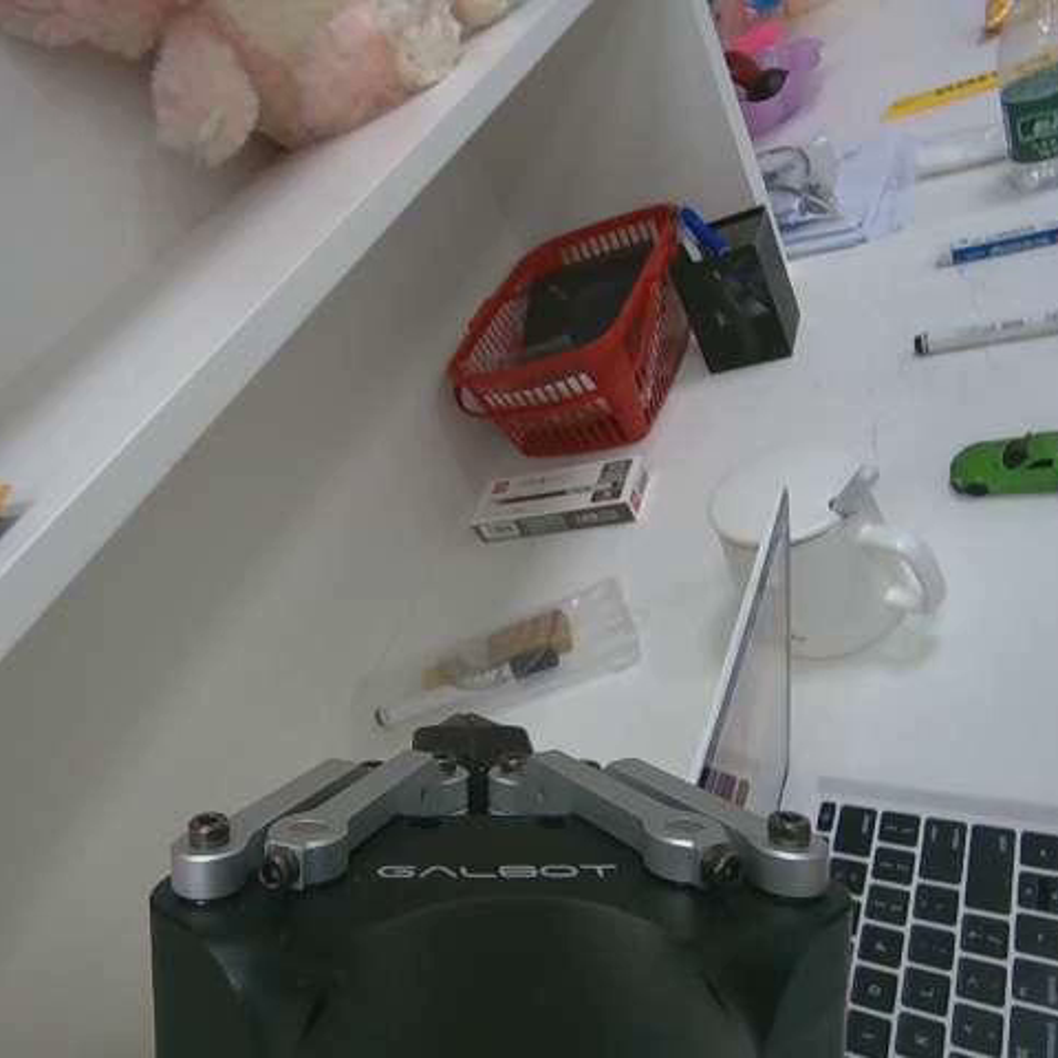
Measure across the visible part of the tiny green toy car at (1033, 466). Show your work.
Actual size ≈ 3.6 cm
Edge pixels: (1031, 434), (1036, 495)
Size in the image = √((1036 − 1031)² + (495 − 434)²) = 61 px
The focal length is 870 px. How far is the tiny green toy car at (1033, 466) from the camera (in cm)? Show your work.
Distance from the camera = focal length × actual size / size in the image = 870 × 3.6 / 61 = 51.3 cm
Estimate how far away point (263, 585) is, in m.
0.630
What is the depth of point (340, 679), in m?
0.681
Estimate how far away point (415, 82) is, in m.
0.512
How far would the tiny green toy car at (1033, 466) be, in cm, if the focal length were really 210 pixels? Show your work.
Distance from the camera = focal length × actual size / size in the image = 210 × 3.6 / 61 = 12.4 cm
